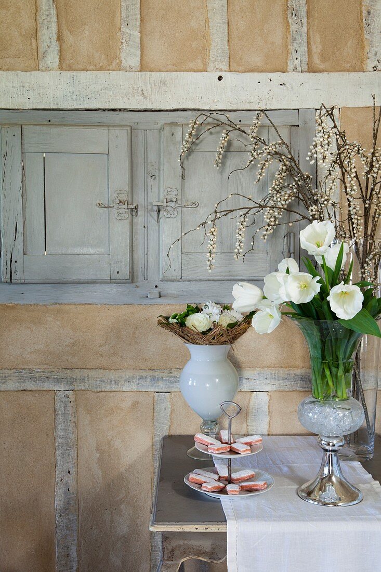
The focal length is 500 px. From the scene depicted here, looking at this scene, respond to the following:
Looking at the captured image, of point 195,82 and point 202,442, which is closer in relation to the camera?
point 202,442

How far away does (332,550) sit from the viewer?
125 centimetres

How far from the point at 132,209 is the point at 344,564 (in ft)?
4.51

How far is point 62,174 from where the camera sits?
197 cm

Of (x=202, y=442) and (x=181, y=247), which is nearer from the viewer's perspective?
(x=202, y=442)

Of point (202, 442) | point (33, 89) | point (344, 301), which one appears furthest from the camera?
point (33, 89)

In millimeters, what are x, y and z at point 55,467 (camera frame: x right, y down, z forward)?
(-529, 711, 1976)

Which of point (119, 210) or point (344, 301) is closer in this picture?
point (344, 301)

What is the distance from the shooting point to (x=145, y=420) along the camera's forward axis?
6.51ft

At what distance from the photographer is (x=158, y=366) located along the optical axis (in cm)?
198

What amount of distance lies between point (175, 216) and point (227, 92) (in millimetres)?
516

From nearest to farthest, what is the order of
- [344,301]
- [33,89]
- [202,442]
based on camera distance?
[344,301] → [202,442] → [33,89]

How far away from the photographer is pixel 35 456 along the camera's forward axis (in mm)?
1977

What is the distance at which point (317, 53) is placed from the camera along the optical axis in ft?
6.43

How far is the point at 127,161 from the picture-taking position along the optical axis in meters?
1.97

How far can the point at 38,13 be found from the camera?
1930mm

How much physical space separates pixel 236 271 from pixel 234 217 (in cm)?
21

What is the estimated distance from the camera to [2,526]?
1971 mm

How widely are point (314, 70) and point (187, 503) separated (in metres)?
1.62

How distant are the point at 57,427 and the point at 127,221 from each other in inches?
33.6

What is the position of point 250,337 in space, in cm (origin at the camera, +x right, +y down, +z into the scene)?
(24, 20, 199)

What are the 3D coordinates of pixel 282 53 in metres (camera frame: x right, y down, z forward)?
(0.36, -0.90, 1.96)

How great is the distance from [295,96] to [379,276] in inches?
30.7
